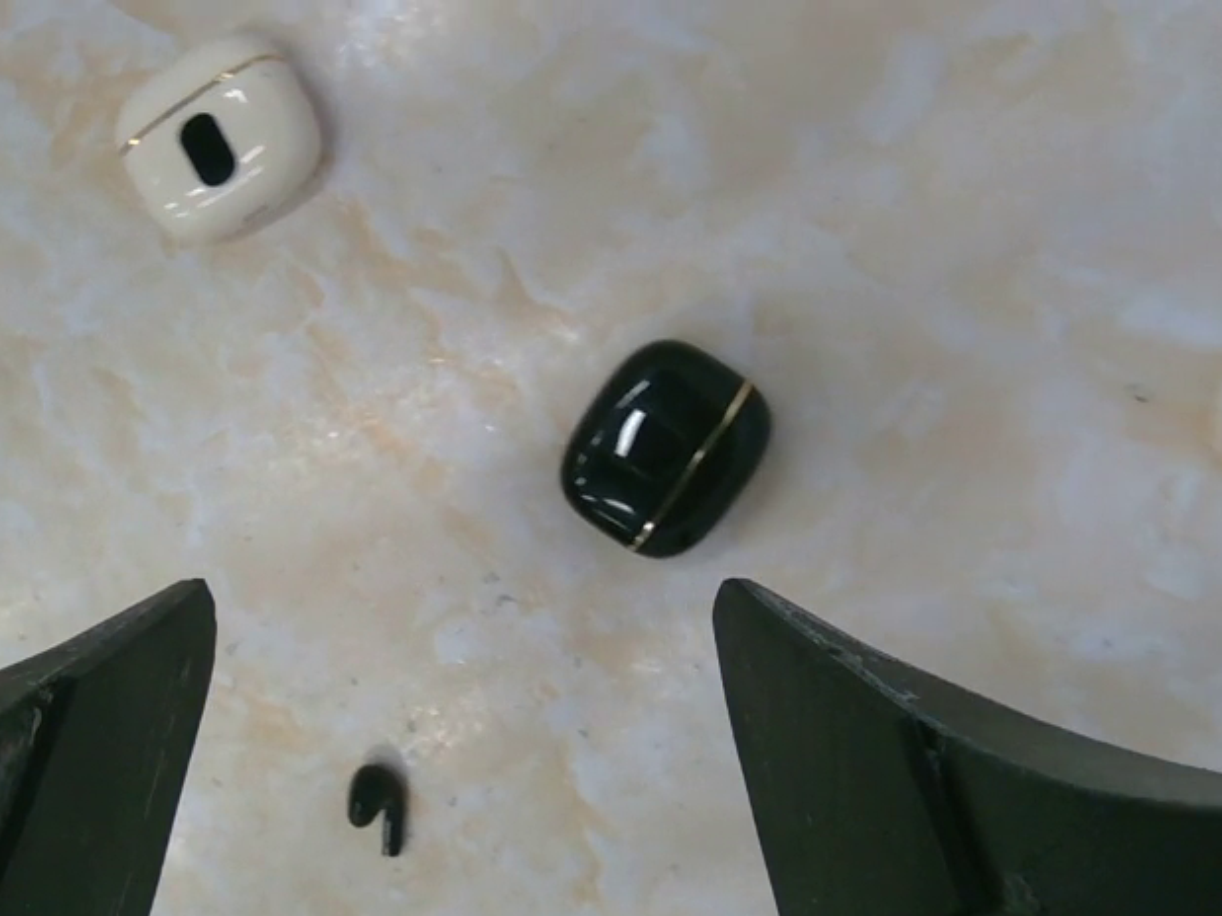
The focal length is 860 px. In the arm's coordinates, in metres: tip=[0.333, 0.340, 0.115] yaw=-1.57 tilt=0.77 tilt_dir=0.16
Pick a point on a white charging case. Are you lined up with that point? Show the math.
White charging case: at (222, 139)
Going straight down, the gripper lands at: (520, 513)
Error right in the picture: about -0.076 m
Error up in the picture: about 0.100 m
Picture right, in the arm's axes = (cos(yaw), sin(yaw)) = (cos(-1.57), sin(-1.57)) = (0.001, -1.000)
Picture up, in the arm's axes = (-sin(yaw), cos(yaw)) = (1.000, 0.001)
Move = error right * picture right + error up * picture up = -0.076 * (0.001, -1.000) + 0.100 * (1.000, 0.001) = (0.100, 0.076) m
Goal = tip + move = (0.333, 0.340) + (0.100, 0.076) = (0.433, 0.416) m
Distance to move = sqrt(0.100^2 + 0.076^2) = 0.126 m
Lined up (within 0.02 m)? 0.126 >= 0.02, so no
